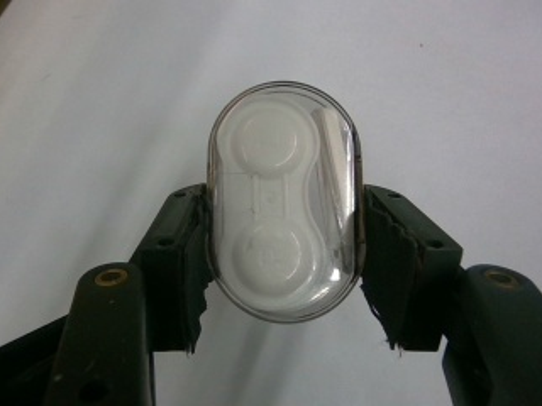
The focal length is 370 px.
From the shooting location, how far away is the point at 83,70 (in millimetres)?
183

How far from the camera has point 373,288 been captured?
92 millimetres

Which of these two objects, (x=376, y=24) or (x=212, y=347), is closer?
(x=212, y=347)

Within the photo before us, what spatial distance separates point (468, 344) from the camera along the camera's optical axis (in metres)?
0.067

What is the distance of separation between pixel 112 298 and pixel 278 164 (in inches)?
1.70

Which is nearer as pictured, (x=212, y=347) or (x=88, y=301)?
(x=88, y=301)

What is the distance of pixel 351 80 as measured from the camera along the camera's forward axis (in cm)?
18.6

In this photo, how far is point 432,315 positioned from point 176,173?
12.7 centimetres

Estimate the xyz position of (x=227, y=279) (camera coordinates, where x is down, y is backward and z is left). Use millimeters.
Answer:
(17, -82, 10)

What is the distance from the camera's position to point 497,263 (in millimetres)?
164

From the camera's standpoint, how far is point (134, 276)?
7.0 centimetres

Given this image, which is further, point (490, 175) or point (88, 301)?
point (490, 175)

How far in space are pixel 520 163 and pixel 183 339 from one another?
0.571 ft

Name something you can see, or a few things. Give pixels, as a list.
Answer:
- clear case [283, 198]

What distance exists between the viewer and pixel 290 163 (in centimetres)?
8.3

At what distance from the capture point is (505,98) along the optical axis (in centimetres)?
18.5

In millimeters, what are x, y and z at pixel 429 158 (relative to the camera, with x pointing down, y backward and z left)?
(-21, -176, -74)

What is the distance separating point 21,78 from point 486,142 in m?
0.233
